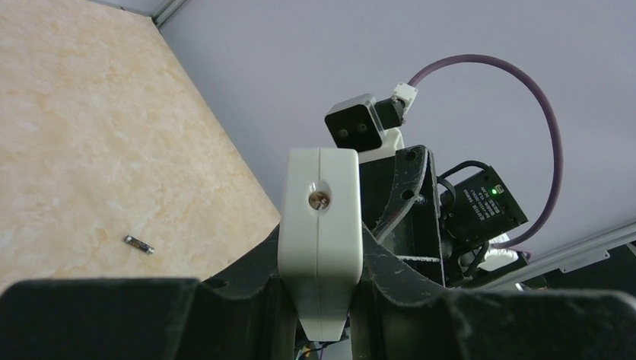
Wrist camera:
**Pixel (390, 137) nearer to the lens than pixel (71, 48)?
(1) Yes
(2) No**
1

**How far is pixel (391, 45) from me, looking through this camera?
(1) 29 inches
(2) 17 inches**
1

**Please tell me whether pixel (166, 195) or pixel (205, 186) is farther from the camera.
(1) pixel (166, 195)
(2) pixel (205, 186)**
2

**Distance of pixel (462, 30) from the lens?
(1) 53 inches
(2) 27 inches**
2

**How far from the camera would you say pixel (154, 258) is?
(1) 19 inches
(2) 37 inches
(3) 10 inches
(4) 71 inches**
1

**Estimate the real-world distance between pixel (391, 45) and pixel (166, 195).
(1) 11 inches
(2) 22 inches
(3) 15 inches
(4) 32 inches**
2

